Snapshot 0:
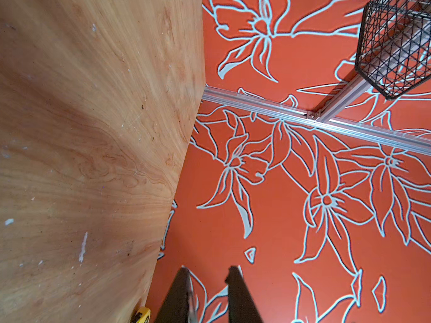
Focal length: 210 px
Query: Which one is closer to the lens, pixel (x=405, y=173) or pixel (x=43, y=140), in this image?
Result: Pixel (x=43, y=140).
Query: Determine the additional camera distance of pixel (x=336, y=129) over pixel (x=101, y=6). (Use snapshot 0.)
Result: 56.1cm.
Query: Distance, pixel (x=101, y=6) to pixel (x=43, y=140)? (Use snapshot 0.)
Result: 9.7cm.
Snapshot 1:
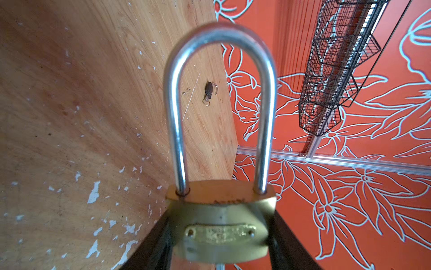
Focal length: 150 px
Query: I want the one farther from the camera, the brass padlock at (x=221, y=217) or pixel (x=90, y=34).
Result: Pixel (x=90, y=34).
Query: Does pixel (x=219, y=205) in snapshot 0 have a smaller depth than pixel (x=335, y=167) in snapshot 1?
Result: Yep.
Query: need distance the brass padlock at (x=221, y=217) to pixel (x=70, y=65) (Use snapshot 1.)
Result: 16.5cm.
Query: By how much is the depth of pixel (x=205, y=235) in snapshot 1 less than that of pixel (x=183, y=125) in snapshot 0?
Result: 40.7cm.
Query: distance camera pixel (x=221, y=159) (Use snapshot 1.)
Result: 58.7cm.
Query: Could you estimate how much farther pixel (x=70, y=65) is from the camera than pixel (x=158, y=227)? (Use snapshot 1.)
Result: 5.1cm.
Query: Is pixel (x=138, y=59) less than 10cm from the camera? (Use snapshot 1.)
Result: Nope.
